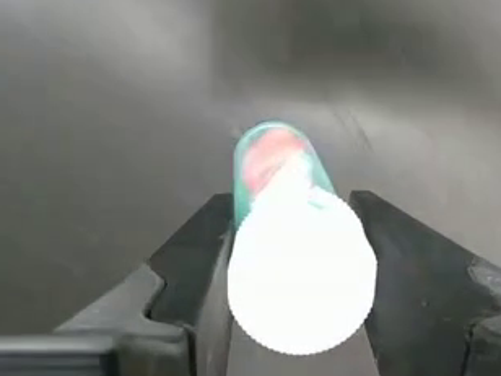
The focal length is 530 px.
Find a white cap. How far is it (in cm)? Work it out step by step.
Pixel: (300, 271)
Edges: (289, 353), (316, 187)
Size in pixels = sqrt((316 - 289)^2 + (353 - 187)^2) = 168 px
Real size: about 2.7 cm
Distance = focal length * real size / size in pixels = 530 * 2.7 / 168 = 8.5 cm
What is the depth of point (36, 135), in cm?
25.8
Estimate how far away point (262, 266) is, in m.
0.085
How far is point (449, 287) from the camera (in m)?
0.067
